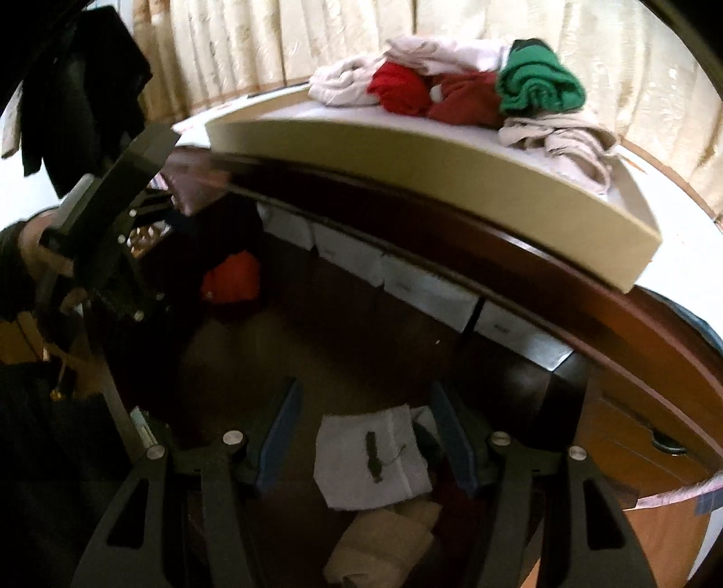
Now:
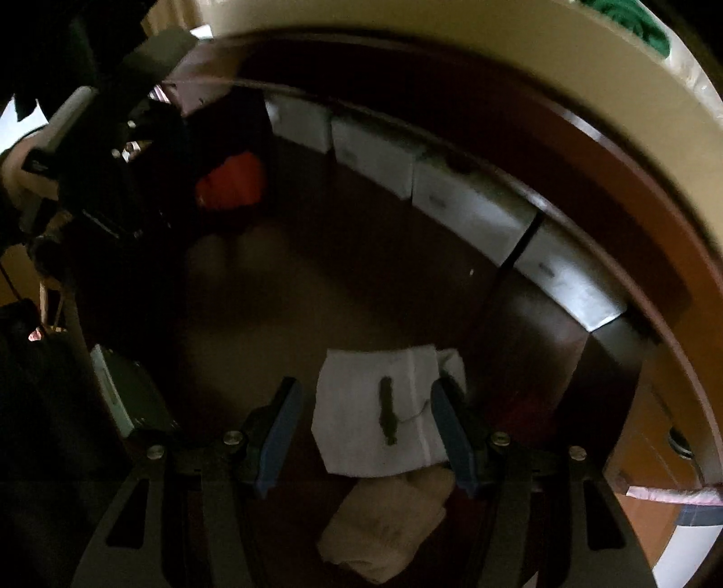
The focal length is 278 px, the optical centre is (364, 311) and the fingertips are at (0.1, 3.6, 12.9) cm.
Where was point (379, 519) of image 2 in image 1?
[374, 539]
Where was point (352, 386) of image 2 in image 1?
[344, 441]
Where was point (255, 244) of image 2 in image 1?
[256, 332]
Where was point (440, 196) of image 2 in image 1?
[405, 283]
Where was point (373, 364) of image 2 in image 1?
[359, 423]
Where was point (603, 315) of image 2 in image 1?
[557, 355]
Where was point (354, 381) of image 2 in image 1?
[345, 436]
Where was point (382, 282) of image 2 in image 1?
[364, 357]
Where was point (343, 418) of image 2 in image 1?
[338, 465]
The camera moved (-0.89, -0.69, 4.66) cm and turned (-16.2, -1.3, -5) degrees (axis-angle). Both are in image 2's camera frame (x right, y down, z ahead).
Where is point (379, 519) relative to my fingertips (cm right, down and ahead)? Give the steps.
In image 1: (374, 539)
Lens distortion: too large to triangulate
Estimated depth ≈ 11.8 cm
Right of the camera ≈ 0.8 cm
Down from the camera ≈ 11.1 cm
Offset = (right, down, depth) - fingertips = (0.8, 11.1, 11.8) - (0.1, 3.6, 12.9) = (0.7, 7.5, -1.1) cm
Between the fingers? no
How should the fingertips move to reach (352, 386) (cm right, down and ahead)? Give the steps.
In image 1: (344, 441)
Lens distortion: too large to triangulate
Estimated depth ≈ 15.5 cm
Right of the camera = (x - centre x) * depth / focal length = (352 - 364) * 15.5 / 278 = -0.7 cm
Down from the camera = (y - centre y) * depth / focal length = (386 - 311) * 15.5 / 278 = 4.2 cm
Offset = (right, down, depth) - fingertips = (-0.7, 4.2, 15.5) - (0.1, 3.6, 12.9) = (-0.8, 0.6, 2.6) cm
Between the fingers? no
